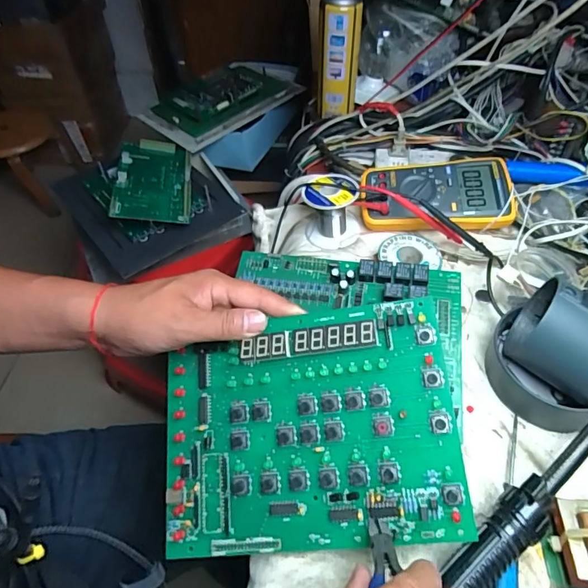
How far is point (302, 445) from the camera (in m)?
0.323
